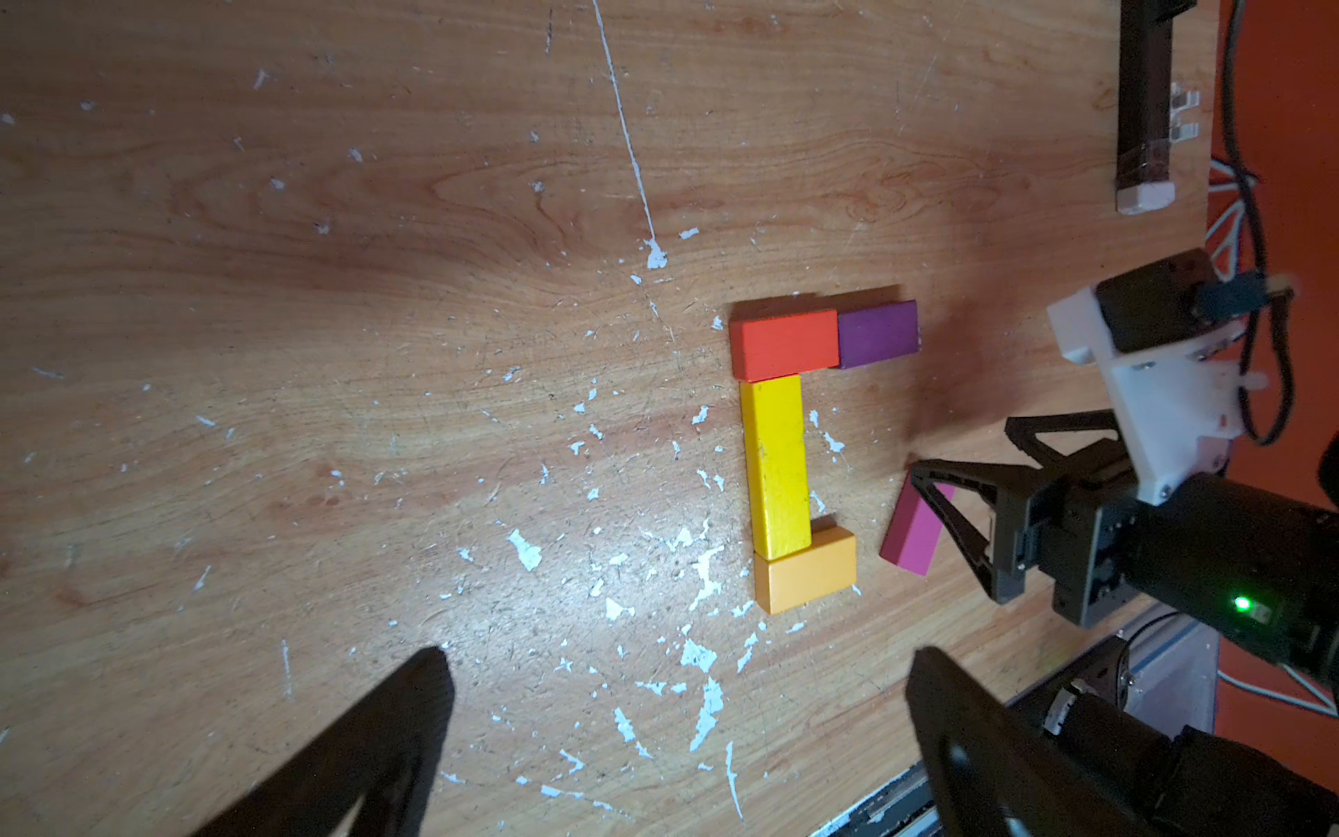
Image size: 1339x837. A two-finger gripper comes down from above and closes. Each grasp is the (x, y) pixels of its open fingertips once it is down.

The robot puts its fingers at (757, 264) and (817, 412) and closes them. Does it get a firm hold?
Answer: Yes

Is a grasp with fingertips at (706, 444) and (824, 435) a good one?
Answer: Yes

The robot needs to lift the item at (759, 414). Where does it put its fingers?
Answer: [[787, 619], [816, 507]]

